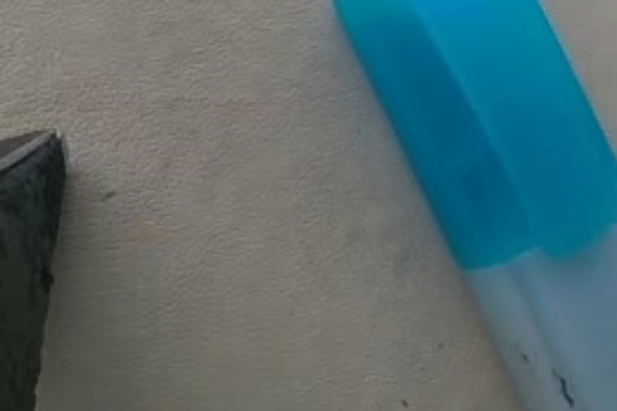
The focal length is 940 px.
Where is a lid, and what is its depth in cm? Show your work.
Location: (456, 43)
Edge pixels: (402, 142), (569, 61)
Size in pixels = √((569 - 402)² + (142 - 61)²) = 186 px
Physical size ≈ 2.2 cm
Distance from the camera = focal length · physical size / size in pixels = 940 · 2.2 / 186 = 11.1 cm
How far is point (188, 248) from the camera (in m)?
0.10
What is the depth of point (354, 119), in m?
0.11
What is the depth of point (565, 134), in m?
0.11
